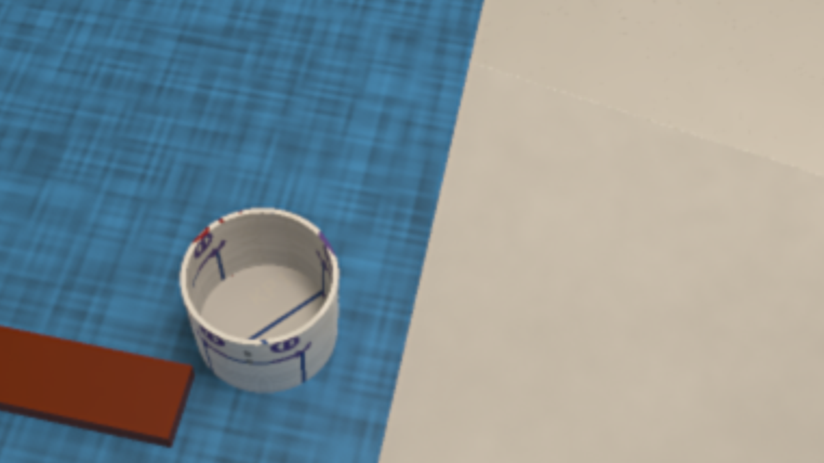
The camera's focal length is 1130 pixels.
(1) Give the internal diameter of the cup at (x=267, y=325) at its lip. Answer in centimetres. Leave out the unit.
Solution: 5.1
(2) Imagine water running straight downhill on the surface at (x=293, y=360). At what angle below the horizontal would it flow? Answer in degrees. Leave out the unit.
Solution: 89
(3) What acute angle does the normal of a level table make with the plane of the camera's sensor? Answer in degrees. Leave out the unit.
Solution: 57
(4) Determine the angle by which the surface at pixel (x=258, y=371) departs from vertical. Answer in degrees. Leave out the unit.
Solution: 1
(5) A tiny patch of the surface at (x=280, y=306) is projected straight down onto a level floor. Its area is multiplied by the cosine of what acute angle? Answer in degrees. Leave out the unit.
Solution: 0
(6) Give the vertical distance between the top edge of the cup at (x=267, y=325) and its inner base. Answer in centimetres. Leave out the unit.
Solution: 3.5
